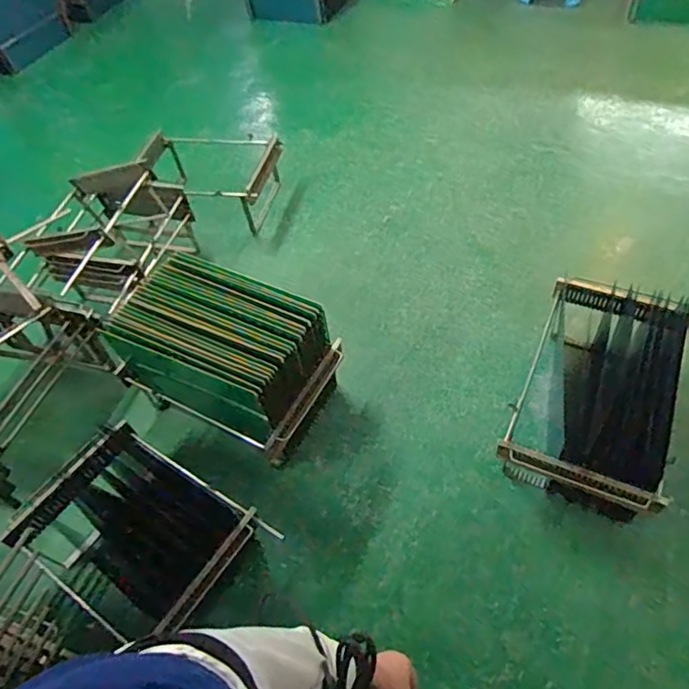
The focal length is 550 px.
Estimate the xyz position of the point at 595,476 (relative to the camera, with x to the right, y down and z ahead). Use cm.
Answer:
(67.3, 35.3, 145.6)

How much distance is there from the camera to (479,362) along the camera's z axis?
80.32 inches

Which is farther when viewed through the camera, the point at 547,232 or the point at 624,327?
the point at 547,232

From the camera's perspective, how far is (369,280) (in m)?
2.328

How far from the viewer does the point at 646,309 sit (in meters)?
1.741

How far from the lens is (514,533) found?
1596 millimetres

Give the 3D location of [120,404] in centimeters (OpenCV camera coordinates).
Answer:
(-79.6, 21.5, 199.4)

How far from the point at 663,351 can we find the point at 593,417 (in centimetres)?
35.0

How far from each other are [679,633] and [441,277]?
145.9cm

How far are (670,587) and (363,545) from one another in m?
0.870

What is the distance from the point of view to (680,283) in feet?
7.388

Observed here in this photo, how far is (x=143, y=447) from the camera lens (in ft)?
5.752

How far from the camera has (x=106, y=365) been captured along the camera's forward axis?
2.035m

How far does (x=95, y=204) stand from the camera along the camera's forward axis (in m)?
2.479

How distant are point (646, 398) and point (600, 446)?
0.223 metres

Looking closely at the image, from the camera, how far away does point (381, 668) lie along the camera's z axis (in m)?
0.670

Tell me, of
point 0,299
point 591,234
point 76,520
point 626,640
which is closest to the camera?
point 626,640

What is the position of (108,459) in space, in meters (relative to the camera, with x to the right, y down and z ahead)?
(-0.715, 0.350, 1.699)

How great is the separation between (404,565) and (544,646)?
1.355 feet

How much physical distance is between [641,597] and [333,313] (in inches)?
55.10

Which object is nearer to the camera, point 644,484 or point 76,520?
point 644,484

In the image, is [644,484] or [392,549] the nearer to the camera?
[644,484]

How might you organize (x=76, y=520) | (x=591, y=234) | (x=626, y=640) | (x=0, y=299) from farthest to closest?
(x=591, y=234), (x=0, y=299), (x=76, y=520), (x=626, y=640)
